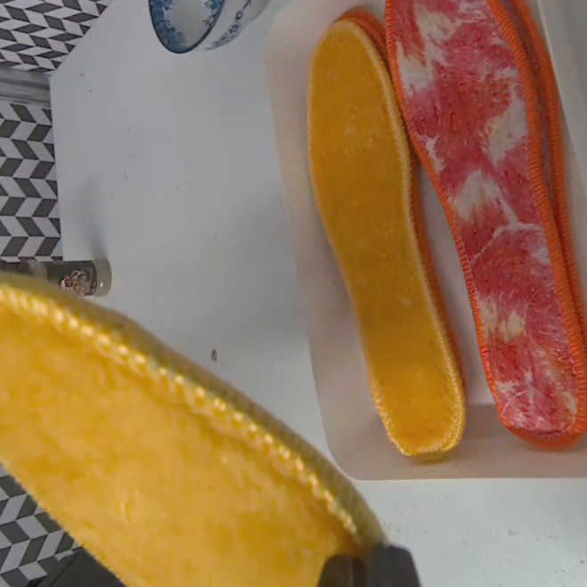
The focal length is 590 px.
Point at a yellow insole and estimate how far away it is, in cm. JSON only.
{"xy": [359, 143], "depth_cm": 34.1}
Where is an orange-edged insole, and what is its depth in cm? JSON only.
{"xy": [466, 50], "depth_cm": 29.8}
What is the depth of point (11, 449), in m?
0.102
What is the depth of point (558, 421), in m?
0.263
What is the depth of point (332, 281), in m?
0.382
